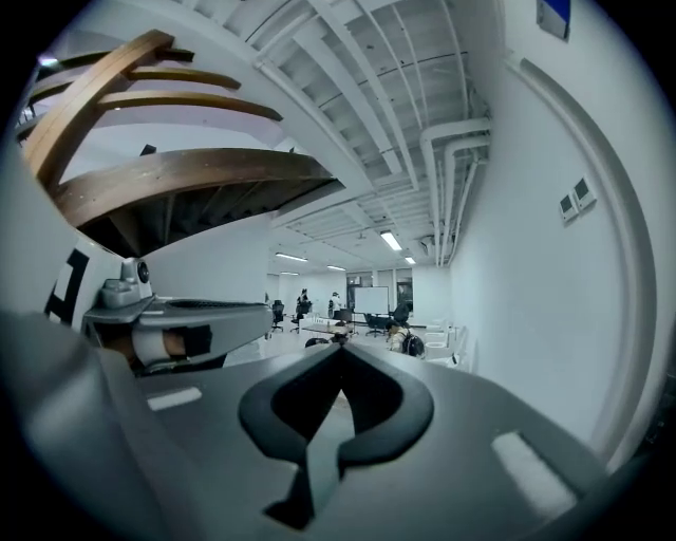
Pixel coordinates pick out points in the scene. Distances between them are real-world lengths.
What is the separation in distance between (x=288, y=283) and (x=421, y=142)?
16.104 ft

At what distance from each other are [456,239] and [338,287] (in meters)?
3.304

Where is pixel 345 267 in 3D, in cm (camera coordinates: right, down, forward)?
(15.7, -0.1, 458.3)

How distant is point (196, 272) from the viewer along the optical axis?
4.339 feet

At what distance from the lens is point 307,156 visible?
1081 millimetres

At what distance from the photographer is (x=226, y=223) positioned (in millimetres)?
1550

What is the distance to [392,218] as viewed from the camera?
2.172 meters

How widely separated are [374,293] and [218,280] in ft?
12.593

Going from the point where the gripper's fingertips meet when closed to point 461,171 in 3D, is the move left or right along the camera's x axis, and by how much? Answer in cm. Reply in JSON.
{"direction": "right", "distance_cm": 107.2}

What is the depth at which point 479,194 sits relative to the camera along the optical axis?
47.13 inches

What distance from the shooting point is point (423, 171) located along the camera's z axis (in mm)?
1448

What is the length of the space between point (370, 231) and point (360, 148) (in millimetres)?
1593

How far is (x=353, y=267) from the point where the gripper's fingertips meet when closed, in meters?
4.546

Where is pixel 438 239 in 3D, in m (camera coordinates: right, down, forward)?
(1.688, -0.490, 2.468)

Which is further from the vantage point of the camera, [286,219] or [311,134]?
[286,219]

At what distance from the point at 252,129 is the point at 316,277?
3.955 m

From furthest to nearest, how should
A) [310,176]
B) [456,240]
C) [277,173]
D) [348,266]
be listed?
1. [348,266]
2. [456,240]
3. [310,176]
4. [277,173]

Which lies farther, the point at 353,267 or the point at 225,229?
the point at 353,267

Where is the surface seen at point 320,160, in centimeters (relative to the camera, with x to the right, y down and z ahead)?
(-16.5, -89.3, 117.1)

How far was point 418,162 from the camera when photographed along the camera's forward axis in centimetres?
132.6

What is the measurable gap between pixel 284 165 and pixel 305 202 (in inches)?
38.81

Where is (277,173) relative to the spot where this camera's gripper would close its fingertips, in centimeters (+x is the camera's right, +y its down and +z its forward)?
(-37.3, -61.9, 73.6)

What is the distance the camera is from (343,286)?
4698 mm

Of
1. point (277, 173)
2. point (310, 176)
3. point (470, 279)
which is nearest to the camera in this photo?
point (277, 173)

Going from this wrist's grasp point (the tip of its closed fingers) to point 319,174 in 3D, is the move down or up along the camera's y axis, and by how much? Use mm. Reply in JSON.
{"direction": "up", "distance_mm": 818}

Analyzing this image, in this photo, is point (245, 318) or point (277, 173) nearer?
point (245, 318)

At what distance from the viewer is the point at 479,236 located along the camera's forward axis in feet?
4.752
